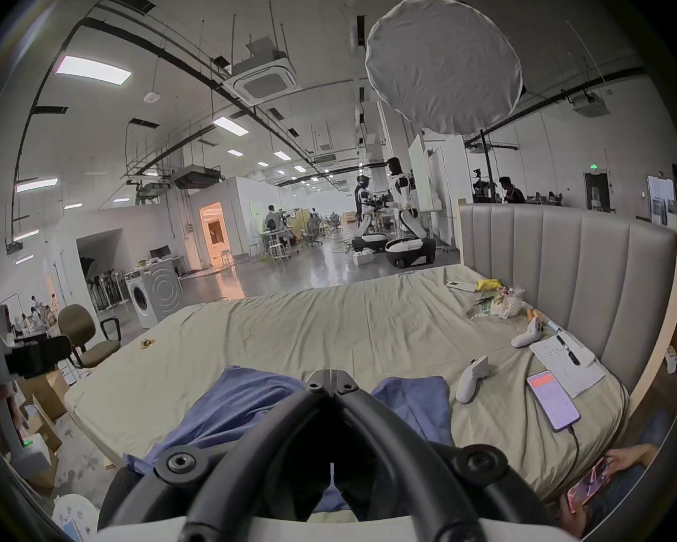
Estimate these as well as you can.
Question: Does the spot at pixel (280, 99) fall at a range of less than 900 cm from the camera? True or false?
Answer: true

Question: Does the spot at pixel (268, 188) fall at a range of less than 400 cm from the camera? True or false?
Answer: false

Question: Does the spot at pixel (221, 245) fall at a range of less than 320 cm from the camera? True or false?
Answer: false

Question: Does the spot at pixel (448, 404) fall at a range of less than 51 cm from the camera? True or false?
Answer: true

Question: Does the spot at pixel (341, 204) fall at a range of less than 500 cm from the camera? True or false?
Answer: false

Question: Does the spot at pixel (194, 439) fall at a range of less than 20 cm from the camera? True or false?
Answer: false

